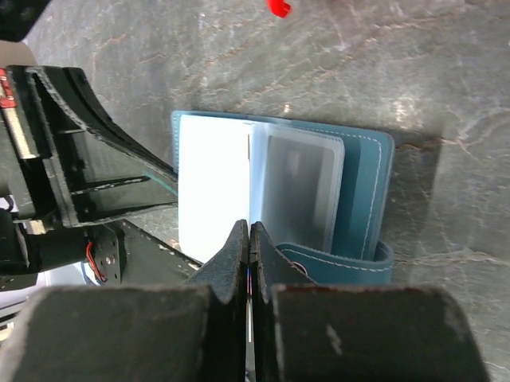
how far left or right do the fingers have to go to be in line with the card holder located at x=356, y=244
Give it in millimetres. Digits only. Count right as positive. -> +48
